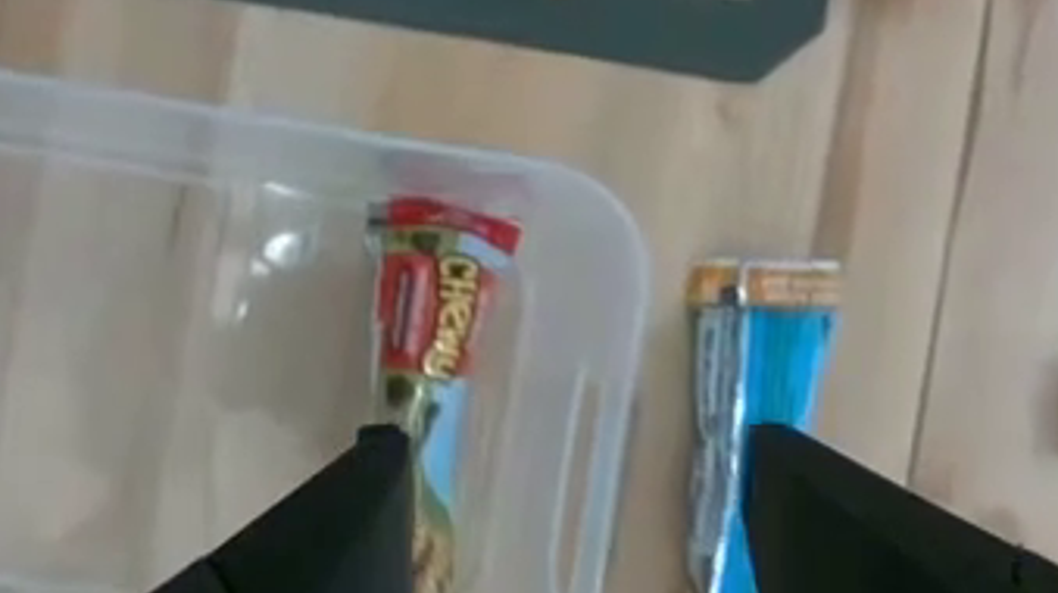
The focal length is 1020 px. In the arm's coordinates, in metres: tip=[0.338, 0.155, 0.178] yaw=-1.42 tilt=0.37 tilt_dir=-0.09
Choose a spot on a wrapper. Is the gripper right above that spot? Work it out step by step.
Wrapper: pixel (444, 248)
Going straight down, the gripper lands at: (482, 371)
Error right in the image ~ -0.012 m
Error up in the image ~ 0.033 m
Image right, in the arm's axes = (cos(yaw), sin(yaw)) = (cos(-1.42), sin(-1.42)) = (0.150, -0.989)
Image up, in the arm's axes = (-sin(yaw), cos(yaw)) = (0.989, 0.150)
Move = error right * image right + error up * image up = -0.012 * (0.150, -0.989) + 0.033 * (0.989, 0.150) = (0.031, 0.017) m
Target = tip + move = (0.338, 0.155) + (0.031, 0.017) = (0.369, 0.172) m
Distance to move = sqrt(0.031**2 + 0.017**2) = 0.035 m
Lined up (within 0.02 m)? 0.035 >= 0.02, so no
